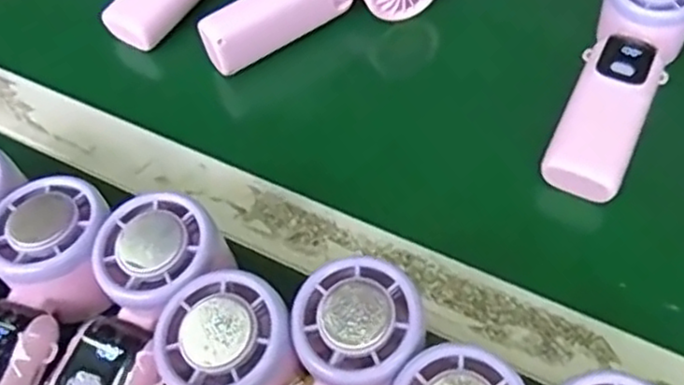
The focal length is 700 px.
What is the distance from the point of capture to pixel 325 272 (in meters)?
0.313

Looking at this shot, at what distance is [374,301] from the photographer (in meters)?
0.300

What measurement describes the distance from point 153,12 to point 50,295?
21.9 cm

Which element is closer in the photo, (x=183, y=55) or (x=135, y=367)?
(x=135, y=367)

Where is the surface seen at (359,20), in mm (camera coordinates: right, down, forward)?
(13, -124, 491)

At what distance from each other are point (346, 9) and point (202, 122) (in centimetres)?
13.1

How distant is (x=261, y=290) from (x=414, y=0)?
0.260m

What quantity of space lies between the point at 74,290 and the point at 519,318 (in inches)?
8.51

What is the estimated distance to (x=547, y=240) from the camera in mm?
794

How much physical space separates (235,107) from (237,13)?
75 mm

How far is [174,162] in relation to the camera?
428mm

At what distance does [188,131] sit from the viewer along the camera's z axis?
1.666ft

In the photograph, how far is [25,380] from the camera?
12.71 inches

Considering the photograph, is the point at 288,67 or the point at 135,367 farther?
the point at 288,67

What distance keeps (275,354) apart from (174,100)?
26.3cm

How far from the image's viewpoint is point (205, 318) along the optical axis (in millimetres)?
304

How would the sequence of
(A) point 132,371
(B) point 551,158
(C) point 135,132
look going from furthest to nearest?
1. (C) point 135,132
2. (B) point 551,158
3. (A) point 132,371

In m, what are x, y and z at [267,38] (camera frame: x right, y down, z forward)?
(-0.049, -0.103, 0.462)

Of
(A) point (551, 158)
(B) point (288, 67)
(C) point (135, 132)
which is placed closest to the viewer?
(A) point (551, 158)

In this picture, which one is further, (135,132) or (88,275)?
(135,132)

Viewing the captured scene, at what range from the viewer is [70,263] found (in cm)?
33.5

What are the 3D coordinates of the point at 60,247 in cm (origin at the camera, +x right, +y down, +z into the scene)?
(-12.9, 2.4, 33.4)

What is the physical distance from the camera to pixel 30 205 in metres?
0.352
